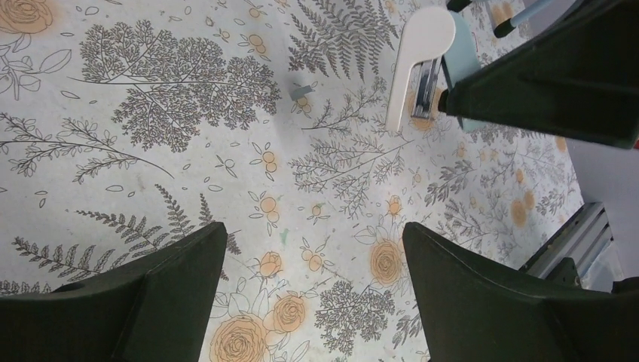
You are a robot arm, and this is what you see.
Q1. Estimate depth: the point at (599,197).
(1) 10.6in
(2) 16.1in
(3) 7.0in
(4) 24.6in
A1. 4

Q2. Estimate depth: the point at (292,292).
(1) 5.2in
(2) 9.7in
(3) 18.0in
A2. 2

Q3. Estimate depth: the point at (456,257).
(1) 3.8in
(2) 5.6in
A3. 1

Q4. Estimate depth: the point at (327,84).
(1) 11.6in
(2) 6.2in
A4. 1

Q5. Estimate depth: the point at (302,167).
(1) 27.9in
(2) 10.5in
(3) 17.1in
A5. 2

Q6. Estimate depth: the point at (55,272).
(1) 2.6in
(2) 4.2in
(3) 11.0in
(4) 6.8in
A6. 4

